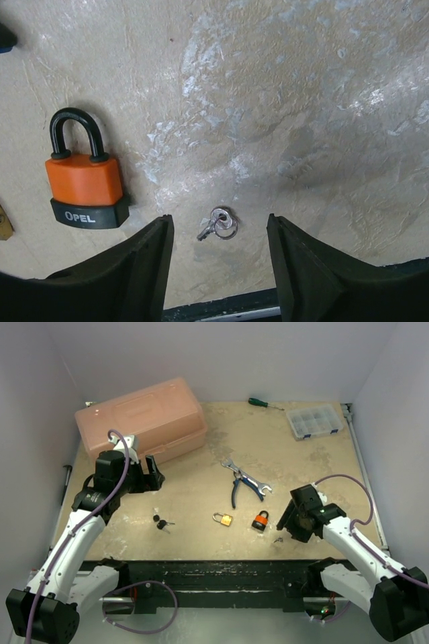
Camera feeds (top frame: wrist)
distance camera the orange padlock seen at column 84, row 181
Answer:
Depth: 0.169 m.
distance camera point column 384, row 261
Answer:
Depth: 0.171 m.
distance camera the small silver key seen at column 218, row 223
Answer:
Depth: 0.185 m.
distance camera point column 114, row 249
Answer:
Depth: 0.091 m.
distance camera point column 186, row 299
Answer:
Depth: 0.231 m.
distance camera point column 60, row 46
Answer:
Depth: 0.156 m.
